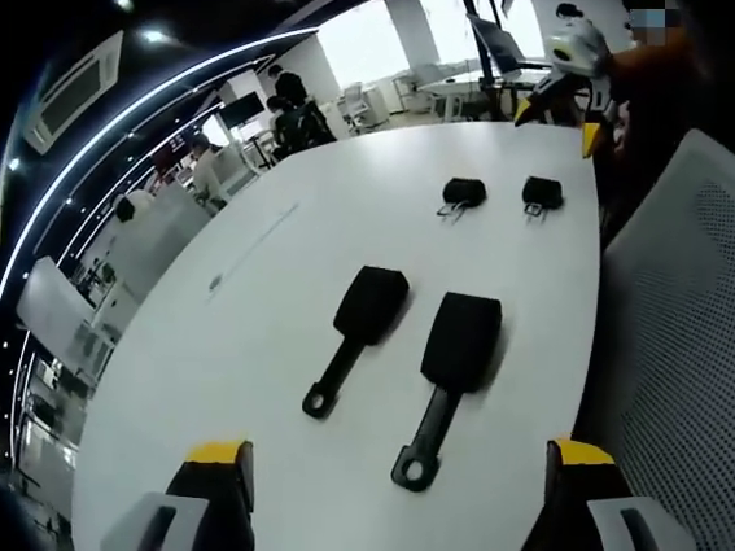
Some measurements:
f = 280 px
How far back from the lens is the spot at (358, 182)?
roughly 53.7 cm

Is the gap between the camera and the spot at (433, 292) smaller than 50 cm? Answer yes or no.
yes

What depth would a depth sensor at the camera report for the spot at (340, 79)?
roughly 383.5 cm

